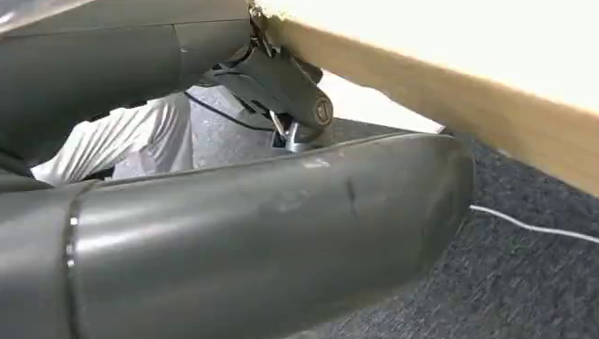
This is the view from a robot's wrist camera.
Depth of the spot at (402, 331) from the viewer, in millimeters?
768 millimeters.
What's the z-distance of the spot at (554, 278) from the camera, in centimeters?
69.5 centimeters.
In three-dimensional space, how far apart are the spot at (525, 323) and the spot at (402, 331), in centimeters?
21.8 centimeters.
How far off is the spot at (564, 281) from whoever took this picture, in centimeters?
68.5 centimeters.
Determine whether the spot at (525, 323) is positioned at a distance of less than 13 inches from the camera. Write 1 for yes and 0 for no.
0
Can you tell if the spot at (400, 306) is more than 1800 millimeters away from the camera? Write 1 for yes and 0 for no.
0
